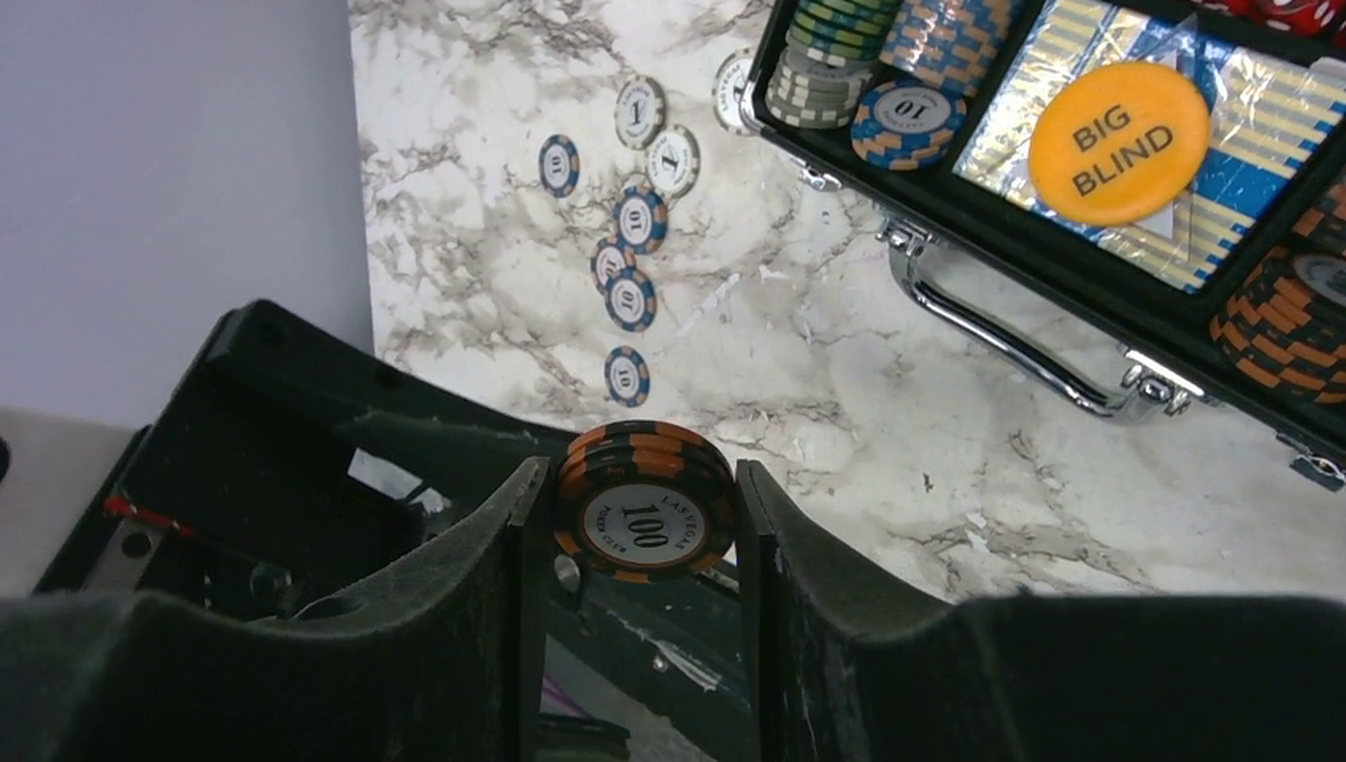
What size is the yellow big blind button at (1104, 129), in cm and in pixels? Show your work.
Real size ≈ 4.8 cm
Opposite edges: (1064, 89), (1173, 198)
Size in pixels = √((1173 - 1064)² + (198 - 89)²) = 154 px
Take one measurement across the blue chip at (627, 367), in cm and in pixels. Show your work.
Real size ≈ 3.9 cm
Opposite edges: (627, 346), (627, 405)
Size in pixels = 405 - 346 = 59 px
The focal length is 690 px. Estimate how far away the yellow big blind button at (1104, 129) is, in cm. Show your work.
Depth = focal length × real size / size in pixels = 690 × 4.8 / 154 = 21.5 cm
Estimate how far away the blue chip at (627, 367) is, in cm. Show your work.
Depth = focal length × real size / size in pixels = 690 × 3.9 / 59 = 45.6 cm
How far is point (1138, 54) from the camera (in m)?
0.21
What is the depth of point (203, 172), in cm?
60.2
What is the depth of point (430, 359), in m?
0.63
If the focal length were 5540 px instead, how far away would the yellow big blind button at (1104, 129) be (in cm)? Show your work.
Depth = focal length × real size / size in pixels = 5540 × 4.8 / 154 = 172.7 cm
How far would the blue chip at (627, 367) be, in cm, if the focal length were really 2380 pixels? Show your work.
Depth = focal length × real size / size in pixels = 2380 × 3.9 / 59 = 157.3 cm
